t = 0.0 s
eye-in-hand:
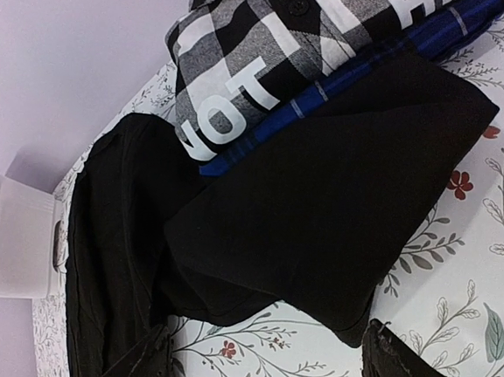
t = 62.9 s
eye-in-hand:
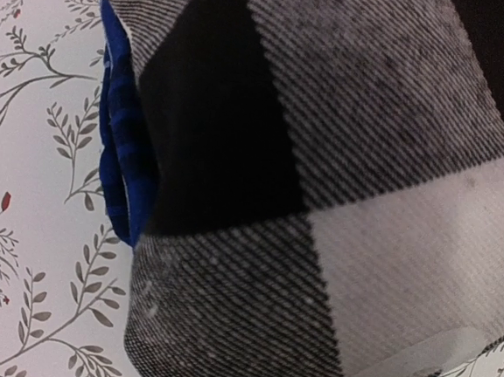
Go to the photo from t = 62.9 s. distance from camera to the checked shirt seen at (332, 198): 0.041 m
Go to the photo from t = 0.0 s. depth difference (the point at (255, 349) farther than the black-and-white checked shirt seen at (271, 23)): 0.041 m
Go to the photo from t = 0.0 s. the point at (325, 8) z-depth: 0.146 m
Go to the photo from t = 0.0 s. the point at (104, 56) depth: 0.386 m
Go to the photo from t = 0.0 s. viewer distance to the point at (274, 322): 0.200 m
